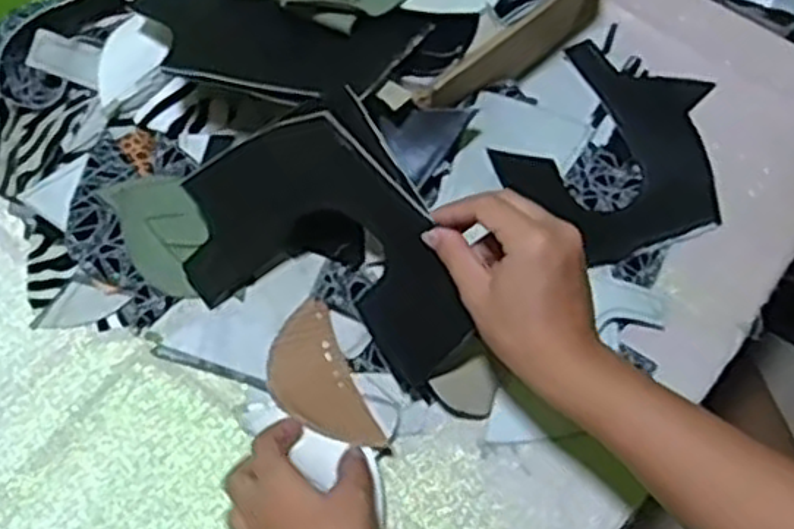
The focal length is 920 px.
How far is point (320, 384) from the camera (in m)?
0.594
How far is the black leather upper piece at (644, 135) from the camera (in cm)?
69.2
